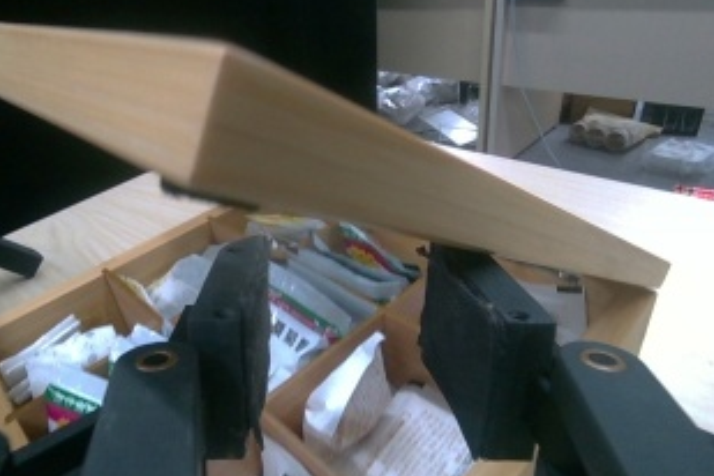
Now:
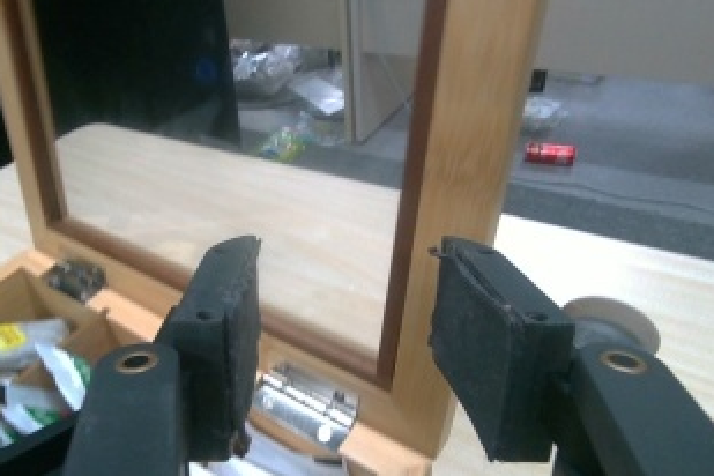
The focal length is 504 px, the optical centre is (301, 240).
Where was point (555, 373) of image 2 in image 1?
on the gripper
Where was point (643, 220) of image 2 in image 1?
out of view
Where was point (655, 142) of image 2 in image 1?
out of view
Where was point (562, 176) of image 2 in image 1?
out of view
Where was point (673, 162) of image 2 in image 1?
out of view
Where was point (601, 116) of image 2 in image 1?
out of view
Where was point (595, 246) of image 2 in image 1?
out of view
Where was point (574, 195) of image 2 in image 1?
out of view
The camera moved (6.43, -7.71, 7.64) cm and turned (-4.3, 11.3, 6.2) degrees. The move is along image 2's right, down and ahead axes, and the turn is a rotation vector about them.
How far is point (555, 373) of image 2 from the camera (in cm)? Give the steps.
Match in image 1: it moves with the camera, so can't triangulate
Depth ≈ 6.7 cm
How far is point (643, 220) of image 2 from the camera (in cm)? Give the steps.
Match in image 1: out of view, so can't triangulate
Depth ≈ 127.7 cm
